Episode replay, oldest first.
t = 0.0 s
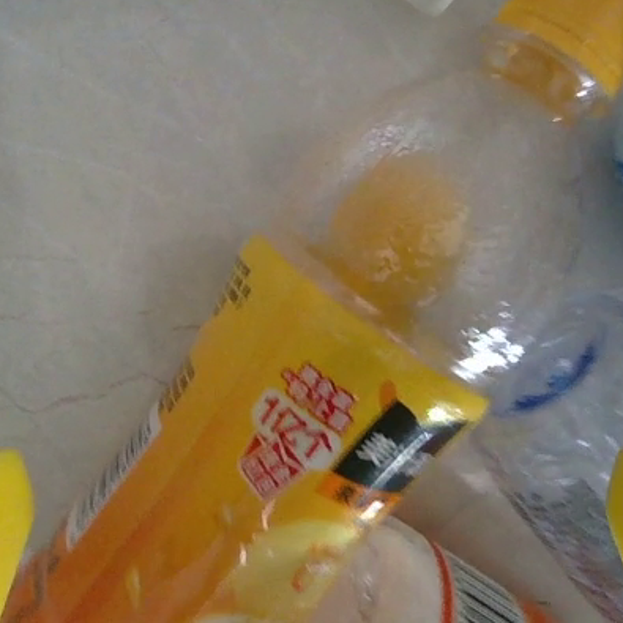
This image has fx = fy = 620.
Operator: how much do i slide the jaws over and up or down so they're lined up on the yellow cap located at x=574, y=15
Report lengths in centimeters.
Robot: right: 5.1, up: 6.0
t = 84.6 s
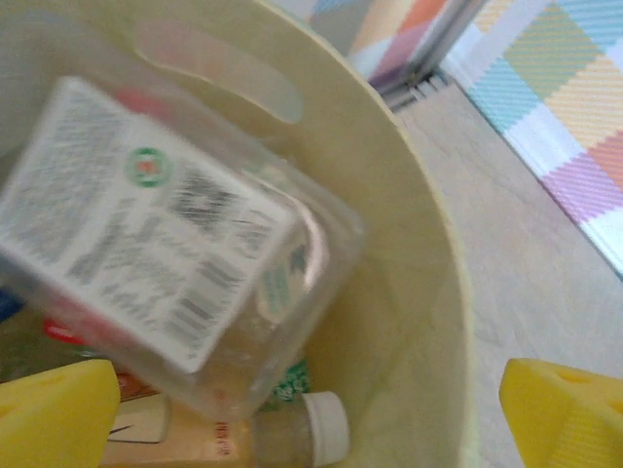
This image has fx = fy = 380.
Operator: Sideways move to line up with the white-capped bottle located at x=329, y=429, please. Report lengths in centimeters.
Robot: right: 0.9
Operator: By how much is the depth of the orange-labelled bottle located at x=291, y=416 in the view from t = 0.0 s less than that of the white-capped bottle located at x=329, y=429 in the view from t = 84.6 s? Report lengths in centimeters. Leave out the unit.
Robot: 4.3
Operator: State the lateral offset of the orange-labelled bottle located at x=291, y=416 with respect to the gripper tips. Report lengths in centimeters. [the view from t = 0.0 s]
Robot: left: 0.5
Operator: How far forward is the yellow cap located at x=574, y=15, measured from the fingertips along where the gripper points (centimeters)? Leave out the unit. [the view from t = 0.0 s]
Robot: 6.2
